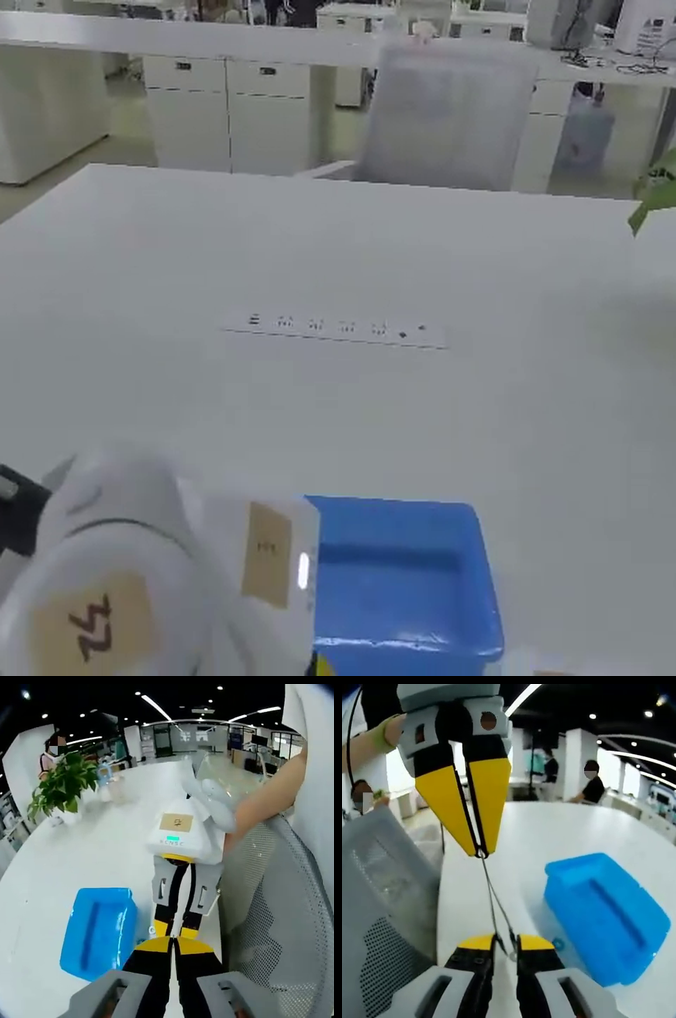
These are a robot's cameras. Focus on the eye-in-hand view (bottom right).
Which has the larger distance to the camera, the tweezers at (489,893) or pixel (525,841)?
Pixel (525,841).
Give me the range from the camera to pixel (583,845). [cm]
34.1 cm.
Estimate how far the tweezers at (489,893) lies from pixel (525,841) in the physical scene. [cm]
17.6 cm.
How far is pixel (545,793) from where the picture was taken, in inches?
82.3 in.
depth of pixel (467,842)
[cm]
6.3 cm.
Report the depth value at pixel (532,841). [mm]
349 mm.
